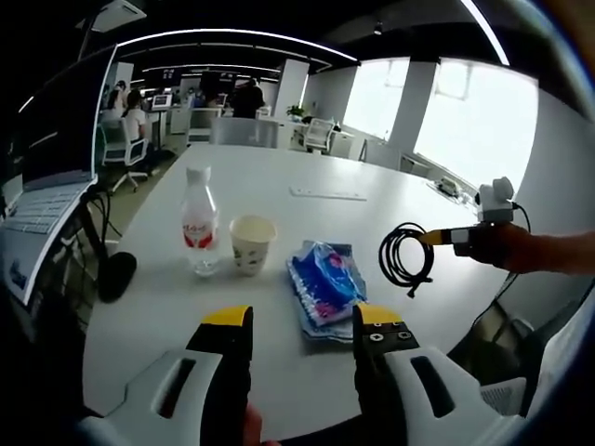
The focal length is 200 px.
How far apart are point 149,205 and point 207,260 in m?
0.299

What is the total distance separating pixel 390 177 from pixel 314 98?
5.912m

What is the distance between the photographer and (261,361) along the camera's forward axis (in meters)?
0.195

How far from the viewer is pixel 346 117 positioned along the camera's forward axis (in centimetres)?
433.1

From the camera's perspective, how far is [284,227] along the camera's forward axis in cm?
45.2

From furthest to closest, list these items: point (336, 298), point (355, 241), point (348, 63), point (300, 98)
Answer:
point (300, 98) > point (348, 63) > point (355, 241) > point (336, 298)

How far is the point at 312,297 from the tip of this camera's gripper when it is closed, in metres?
0.166

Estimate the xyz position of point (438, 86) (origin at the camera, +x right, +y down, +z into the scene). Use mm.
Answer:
(2114, -2118, 1973)

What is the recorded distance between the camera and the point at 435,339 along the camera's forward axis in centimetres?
24.9

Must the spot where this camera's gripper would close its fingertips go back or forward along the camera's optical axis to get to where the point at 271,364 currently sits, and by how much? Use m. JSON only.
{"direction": "forward", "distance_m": 0.071}

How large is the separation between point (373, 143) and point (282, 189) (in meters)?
1.343

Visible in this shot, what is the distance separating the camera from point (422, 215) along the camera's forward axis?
2.444ft

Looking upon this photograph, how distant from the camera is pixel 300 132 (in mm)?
3414

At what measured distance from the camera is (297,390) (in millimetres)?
170

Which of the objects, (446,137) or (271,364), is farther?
(446,137)

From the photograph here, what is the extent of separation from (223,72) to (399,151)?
119.23 inches

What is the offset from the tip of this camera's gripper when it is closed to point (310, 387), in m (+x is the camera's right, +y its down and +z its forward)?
(0.012, 0.152, 0.052)

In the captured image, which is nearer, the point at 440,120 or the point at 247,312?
the point at 247,312

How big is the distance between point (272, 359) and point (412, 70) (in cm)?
402.7

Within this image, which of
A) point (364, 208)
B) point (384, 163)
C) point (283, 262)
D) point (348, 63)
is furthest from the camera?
point (348, 63)

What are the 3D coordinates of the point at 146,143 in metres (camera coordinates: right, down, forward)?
(-2.096, -1.045, 1.839)

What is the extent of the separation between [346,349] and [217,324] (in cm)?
22.3

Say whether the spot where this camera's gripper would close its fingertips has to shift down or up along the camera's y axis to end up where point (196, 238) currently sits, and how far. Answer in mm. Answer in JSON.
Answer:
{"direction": "up", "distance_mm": 28}

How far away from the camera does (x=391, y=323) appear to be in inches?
3.37

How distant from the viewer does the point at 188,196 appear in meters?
0.217

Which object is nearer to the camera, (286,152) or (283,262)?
(283,262)

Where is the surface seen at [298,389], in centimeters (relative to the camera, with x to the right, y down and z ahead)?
(-0.6, 20.1, 17.2)
